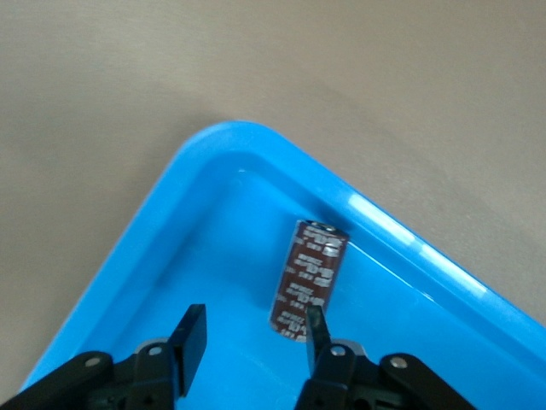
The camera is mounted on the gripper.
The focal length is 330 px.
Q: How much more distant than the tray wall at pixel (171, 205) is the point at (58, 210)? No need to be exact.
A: Around 4cm deeper.
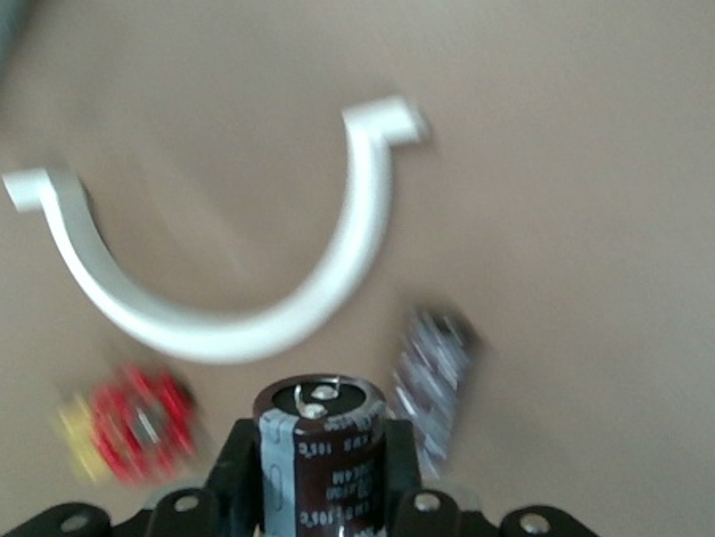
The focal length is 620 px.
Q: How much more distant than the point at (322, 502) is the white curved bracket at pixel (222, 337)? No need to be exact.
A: Around 15cm deeper.
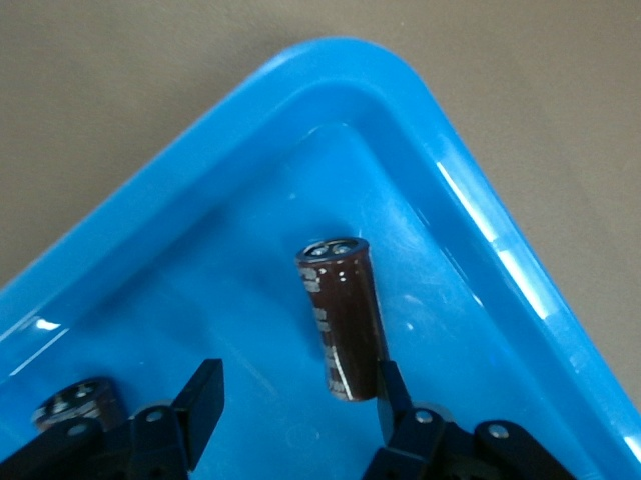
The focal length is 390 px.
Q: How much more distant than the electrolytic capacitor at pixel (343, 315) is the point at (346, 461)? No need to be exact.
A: Around 5cm deeper.
